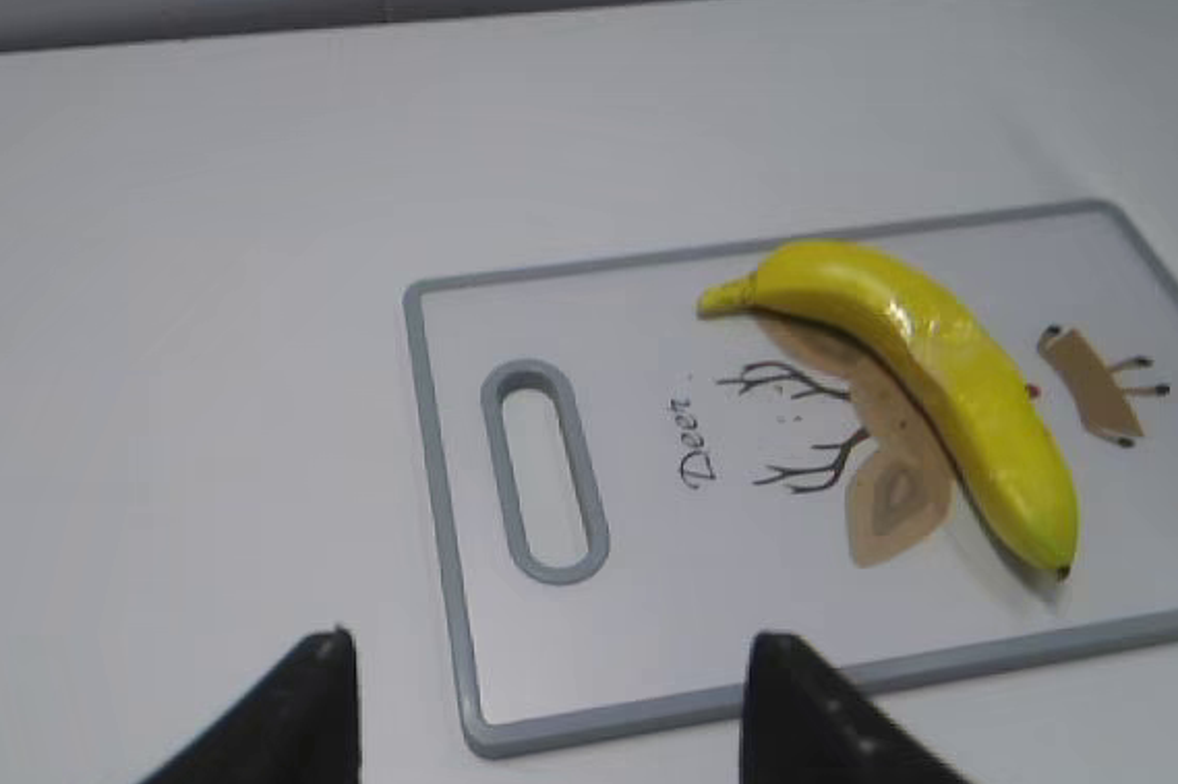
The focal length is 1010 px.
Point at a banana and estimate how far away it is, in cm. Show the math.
Location: (849, 288)
Edges: (766, 259), (1076, 494)
Size in the image = sqrt((1076 - 766)^2 + (494 - 259)^2) = 389 px
Real size ≈ 16.0 cm
Distance from the camera = focal length * real size / size in the image = 1010 * 16.0 / 389 = 41.5 cm
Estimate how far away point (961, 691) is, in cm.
37.1
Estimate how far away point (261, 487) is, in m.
0.421
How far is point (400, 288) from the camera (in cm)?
48.8
